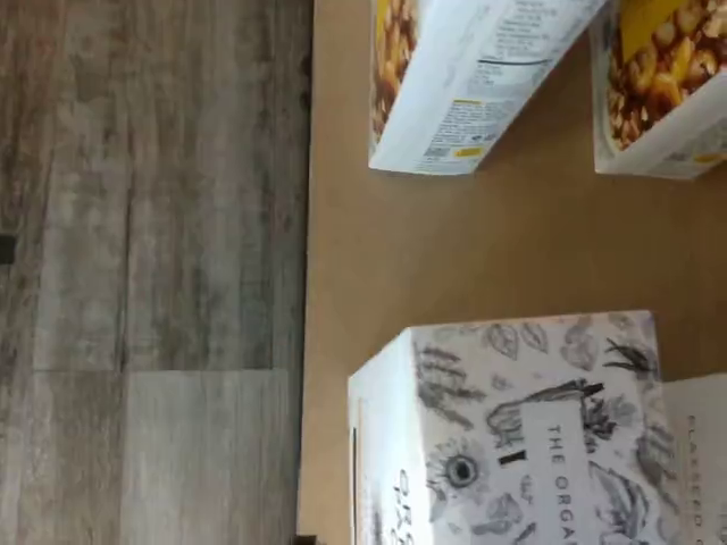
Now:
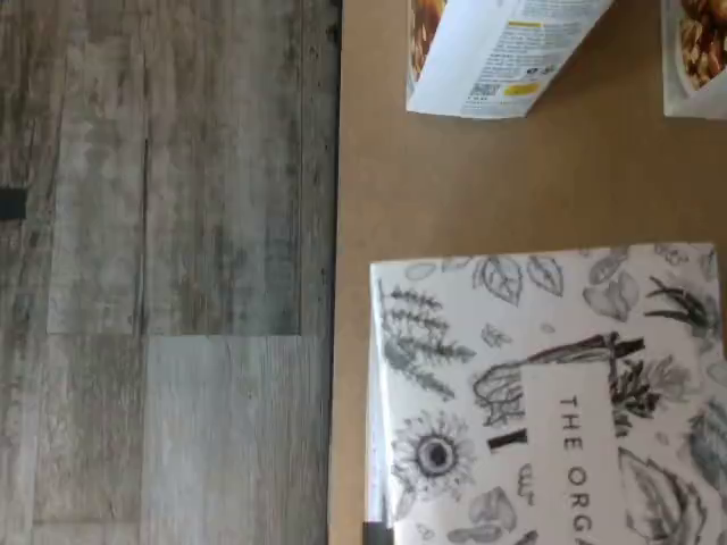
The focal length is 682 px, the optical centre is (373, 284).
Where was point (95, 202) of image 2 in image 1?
[81, 247]
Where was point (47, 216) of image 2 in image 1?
[34, 261]
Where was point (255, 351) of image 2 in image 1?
[229, 384]
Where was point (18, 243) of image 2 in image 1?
[7, 286]
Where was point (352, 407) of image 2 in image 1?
[320, 433]
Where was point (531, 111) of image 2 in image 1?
[477, 169]
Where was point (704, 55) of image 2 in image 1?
[626, 122]
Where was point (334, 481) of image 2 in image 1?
[303, 502]
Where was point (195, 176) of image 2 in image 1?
[175, 223]
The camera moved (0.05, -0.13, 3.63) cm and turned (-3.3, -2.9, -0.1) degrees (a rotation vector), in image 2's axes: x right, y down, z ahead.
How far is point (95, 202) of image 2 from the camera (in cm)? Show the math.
In image 1: (81, 247)
Lens distortion: small
Without the rotation = (81, 247) rotated by (3.3, 2.9, 0.1) degrees = (120, 208)
Shift in x = 120 - 95 = 25 px
Pixels from centre = 120 - 373 = -253 px
Depth = (focal length * move right - pixels from centre * move ahead) / shift = (682 * 0.05 - (-253) * 3.63) / 25 = (34.1 - (-918.39)) / 25 = 952.49 / 25 = 38.1 cm
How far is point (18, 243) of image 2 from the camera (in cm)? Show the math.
In image 1: (7, 286)
Lens distortion: small
Without the rotation = (7, 286) rotated by (3.3, 2.9, 0.1) degrees = (50, 247)
Shift in x = 50 - 18 = 32 px
Pixels from centre = 50 - 373 = -323 px
Depth = (focal length * move right - pixels from centre * move ahead) / shift = (682 * 0.05 - (-323) * 3.63) / 32 = (34.1 - (-1172.49)) / 32 = 1206.59 / 32 = 37.7 cm
